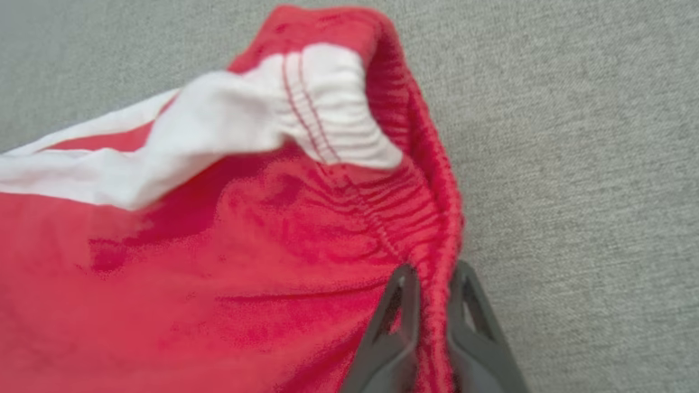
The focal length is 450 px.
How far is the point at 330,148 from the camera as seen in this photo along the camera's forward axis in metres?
0.101

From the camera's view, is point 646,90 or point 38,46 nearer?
point 646,90

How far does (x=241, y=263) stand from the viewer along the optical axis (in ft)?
0.468

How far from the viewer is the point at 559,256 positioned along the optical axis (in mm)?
119

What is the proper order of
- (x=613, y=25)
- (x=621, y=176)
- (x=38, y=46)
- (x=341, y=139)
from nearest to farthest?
(x=341, y=139)
(x=621, y=176)
(x=613, y=25)
(x=38, y=46)

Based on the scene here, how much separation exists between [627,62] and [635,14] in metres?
0.020

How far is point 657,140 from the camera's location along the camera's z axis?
0.120 metres

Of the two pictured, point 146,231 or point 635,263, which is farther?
point 146,231

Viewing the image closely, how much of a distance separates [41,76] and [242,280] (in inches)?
8.13

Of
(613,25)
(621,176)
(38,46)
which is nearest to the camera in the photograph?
(621,176)

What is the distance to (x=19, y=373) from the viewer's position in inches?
6.41

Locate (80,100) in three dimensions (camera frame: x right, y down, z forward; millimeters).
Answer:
(-130, -46, 241)

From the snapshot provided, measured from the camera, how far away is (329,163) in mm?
105

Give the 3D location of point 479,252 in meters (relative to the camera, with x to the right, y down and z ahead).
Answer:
(0.039, 0.017, 0.129)

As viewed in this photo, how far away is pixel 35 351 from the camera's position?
0.545 ft

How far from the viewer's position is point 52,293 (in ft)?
0.574

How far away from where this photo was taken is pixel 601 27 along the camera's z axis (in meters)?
0.142

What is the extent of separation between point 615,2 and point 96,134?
0.697ft

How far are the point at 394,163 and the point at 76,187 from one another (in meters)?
0.146

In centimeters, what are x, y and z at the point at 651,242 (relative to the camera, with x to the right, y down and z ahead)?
(8.2, 1.2, 11.0)

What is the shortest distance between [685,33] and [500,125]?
0.210 ft

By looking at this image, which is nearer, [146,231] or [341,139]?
[341,139]

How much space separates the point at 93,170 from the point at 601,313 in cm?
18.6
